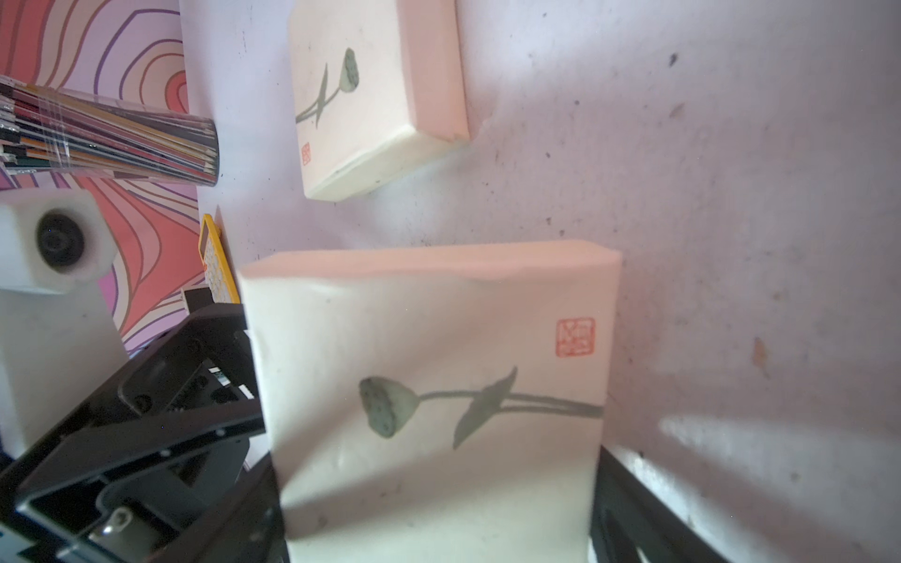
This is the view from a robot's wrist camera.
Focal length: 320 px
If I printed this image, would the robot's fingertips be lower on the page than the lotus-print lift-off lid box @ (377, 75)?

Yes.

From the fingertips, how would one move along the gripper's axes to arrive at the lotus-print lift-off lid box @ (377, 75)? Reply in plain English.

Relative to the gripper's fingertips, the lotus-print lift-off lid box @ (377, 75) is positioned 2.5 centimetres left, 10.0 centimetres up and 8.3 centimetres forward.

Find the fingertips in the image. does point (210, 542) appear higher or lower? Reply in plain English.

In the image, point (210, 542) appears lower than the fingertips.

